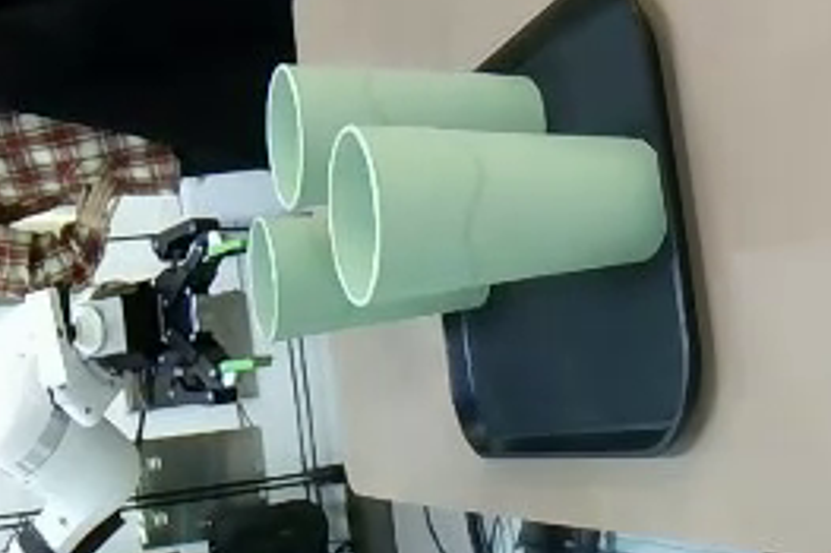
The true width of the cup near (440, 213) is 2.8 inches.
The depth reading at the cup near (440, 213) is 20.2 inches.
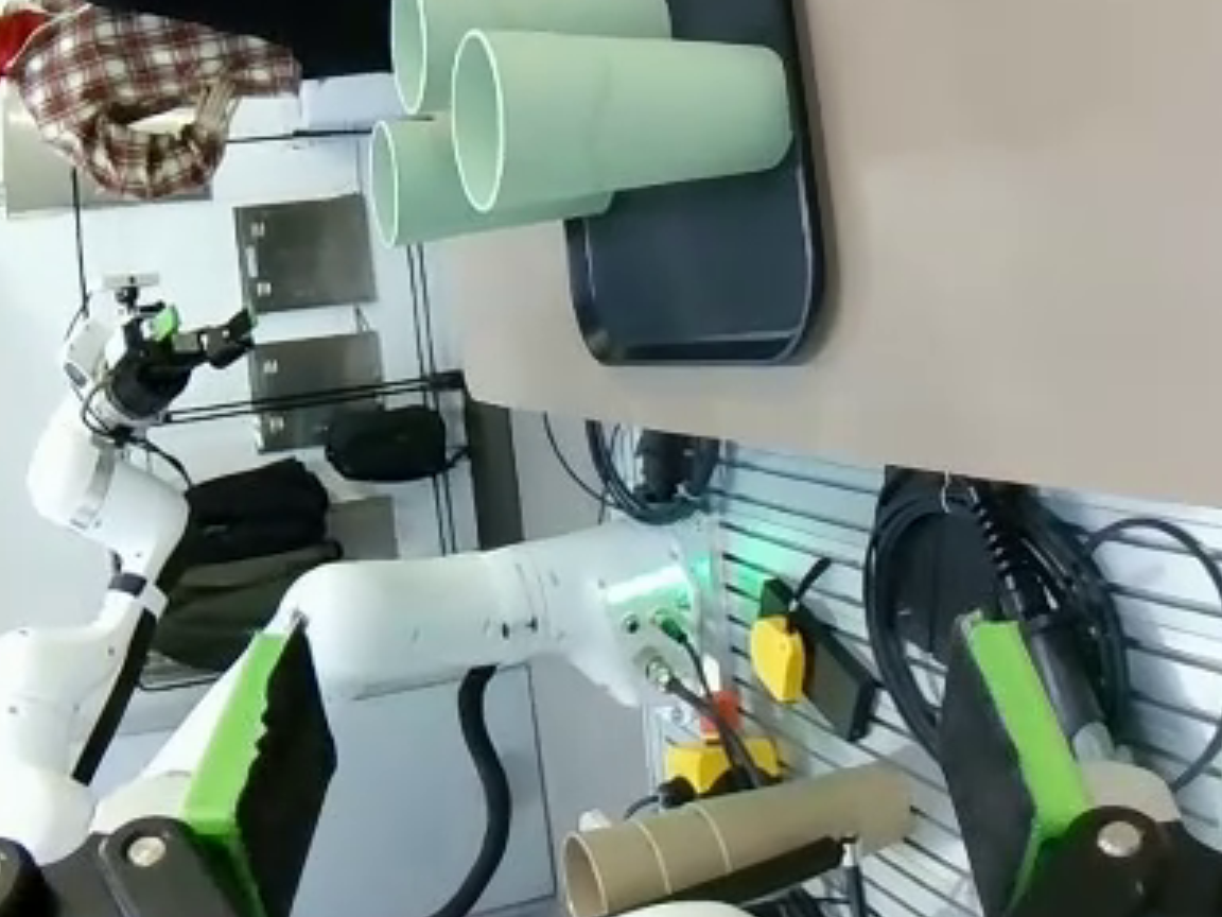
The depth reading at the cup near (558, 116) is 20.2 inches.
